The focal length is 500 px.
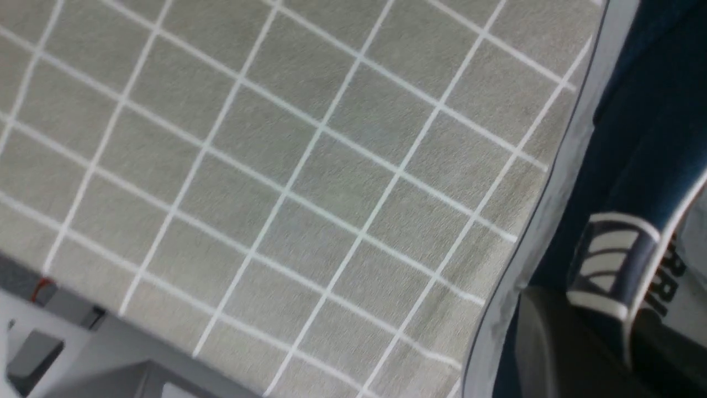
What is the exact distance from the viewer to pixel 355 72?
0.848 feet

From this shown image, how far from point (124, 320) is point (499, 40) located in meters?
0.264

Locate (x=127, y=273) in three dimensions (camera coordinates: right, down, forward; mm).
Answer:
(-130, 40, 289)

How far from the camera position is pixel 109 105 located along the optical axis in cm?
26.9

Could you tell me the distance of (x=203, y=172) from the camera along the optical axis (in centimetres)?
27.3

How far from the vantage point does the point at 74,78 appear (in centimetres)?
26.7

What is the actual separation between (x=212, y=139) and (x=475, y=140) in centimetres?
14.0

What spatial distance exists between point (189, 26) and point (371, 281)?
0.548 feet

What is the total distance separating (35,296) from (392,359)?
217mm

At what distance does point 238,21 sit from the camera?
25.7 centimetres

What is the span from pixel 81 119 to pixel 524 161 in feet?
0.782

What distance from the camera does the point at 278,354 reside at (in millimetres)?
296

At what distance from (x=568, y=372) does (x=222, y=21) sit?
9.34 inches

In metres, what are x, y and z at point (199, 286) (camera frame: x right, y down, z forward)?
(-0.089, 0.047, 0.289)

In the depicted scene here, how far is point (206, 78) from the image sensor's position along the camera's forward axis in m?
0.264

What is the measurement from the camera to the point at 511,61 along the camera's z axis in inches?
10.03

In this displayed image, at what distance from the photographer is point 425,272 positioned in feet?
0.922

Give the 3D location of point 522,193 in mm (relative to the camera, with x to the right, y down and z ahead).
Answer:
(91, -5, 269)
